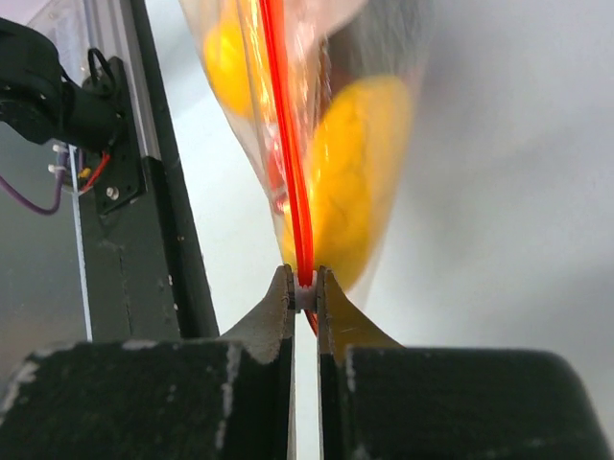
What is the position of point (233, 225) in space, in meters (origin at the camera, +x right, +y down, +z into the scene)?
(-0.072, -0.007, 0.349)

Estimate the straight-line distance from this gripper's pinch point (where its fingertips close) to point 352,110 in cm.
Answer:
6.8

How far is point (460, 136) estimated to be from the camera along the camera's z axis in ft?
0.89

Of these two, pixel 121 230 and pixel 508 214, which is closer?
pixel 508 214

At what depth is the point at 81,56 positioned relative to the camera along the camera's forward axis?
51.1 cm

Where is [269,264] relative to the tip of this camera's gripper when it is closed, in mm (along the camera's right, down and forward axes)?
(-35, 11, 175)

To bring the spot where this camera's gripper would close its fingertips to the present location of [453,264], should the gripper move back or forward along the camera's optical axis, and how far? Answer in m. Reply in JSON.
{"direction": "forward", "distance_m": 0.109}

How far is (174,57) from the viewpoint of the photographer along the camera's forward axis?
432 mm

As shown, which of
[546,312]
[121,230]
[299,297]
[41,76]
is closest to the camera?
[299,297]

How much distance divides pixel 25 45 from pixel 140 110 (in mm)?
117

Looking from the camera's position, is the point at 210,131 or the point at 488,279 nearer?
the point at 488,279

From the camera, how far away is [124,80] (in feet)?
1.47

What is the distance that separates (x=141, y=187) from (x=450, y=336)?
0.34m

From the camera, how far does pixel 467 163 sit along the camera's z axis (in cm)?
26.7

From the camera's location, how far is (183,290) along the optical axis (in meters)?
0.37

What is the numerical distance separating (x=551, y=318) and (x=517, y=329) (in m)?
0.02

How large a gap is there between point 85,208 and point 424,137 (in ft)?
1.28

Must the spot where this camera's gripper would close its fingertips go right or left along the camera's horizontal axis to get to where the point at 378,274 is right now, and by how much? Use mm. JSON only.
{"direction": "right", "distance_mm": 51}

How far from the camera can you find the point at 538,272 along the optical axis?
0.23m

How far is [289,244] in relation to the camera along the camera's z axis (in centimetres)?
13.9

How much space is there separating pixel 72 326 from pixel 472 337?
417 mm

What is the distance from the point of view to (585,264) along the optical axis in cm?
22.5

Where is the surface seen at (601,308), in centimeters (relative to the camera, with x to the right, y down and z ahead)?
(17.0, 4.4, 21.8)

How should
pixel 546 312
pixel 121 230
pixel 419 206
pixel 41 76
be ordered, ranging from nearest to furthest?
pixel 546 312 → pixel 419 206 → pixel 41 76 → pixel 121 230

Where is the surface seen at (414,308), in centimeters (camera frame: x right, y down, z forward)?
(7.3, 5.3, 26.5)

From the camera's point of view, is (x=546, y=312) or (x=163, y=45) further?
(x=163, y=45)

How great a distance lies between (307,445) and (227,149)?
26.9cm
